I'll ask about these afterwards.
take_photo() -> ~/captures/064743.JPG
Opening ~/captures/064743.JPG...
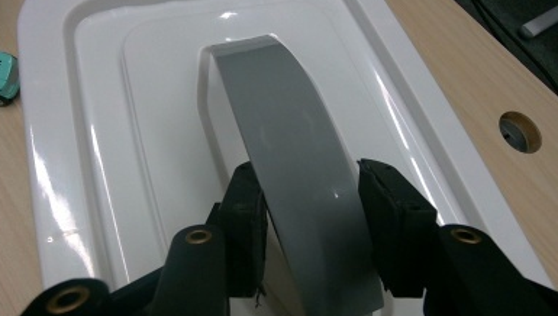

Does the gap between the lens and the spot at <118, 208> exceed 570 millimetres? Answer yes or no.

No

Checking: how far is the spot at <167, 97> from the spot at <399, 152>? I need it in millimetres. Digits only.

212

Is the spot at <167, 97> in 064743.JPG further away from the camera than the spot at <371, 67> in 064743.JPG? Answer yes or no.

No

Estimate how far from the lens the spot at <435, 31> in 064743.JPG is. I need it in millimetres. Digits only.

366

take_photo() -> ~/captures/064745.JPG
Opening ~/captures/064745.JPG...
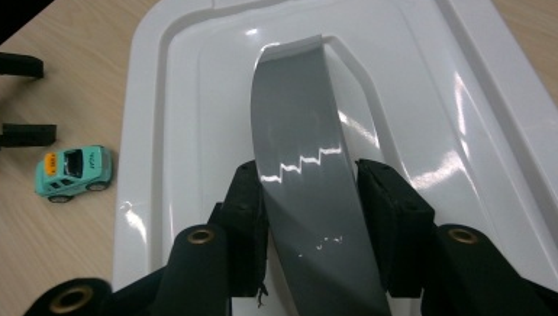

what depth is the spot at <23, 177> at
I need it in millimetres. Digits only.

302

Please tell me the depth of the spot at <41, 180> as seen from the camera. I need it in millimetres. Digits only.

264

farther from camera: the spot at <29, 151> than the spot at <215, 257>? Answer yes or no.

Yes

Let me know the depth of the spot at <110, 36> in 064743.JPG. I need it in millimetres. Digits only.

282

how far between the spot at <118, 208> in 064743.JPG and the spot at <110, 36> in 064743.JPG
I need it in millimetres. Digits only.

156

